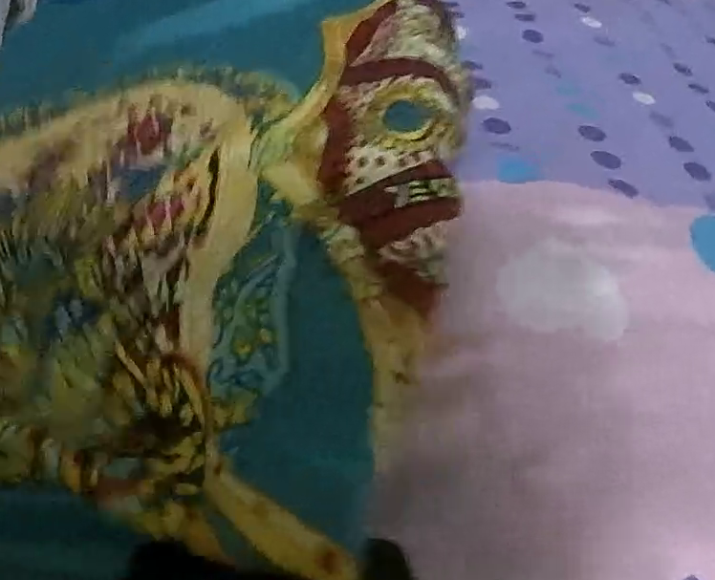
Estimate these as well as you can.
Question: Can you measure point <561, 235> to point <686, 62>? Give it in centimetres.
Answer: 20.2 centimetres.

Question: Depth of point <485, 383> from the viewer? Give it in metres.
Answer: 0.152 metres.

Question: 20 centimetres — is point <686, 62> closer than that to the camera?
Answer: No.

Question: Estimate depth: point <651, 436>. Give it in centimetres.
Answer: 13.7 centimetres.

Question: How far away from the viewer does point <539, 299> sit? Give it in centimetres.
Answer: 17.0 centimetres.

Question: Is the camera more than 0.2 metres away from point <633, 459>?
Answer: No.

